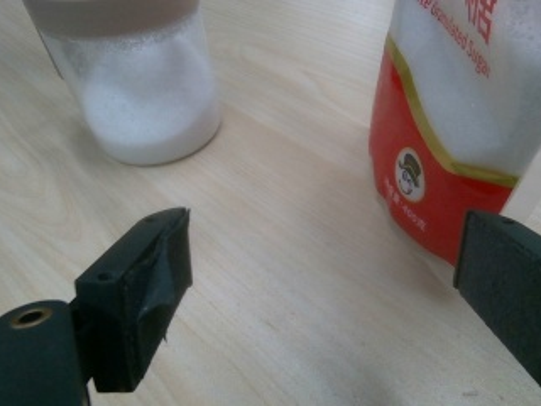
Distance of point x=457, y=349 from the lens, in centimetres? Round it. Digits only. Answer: 14
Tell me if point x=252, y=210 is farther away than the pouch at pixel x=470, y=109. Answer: Yes
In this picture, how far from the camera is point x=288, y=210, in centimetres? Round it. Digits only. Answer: 19
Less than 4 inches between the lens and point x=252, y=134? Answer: No
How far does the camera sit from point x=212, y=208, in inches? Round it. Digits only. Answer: 8
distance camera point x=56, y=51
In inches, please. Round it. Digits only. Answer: 7
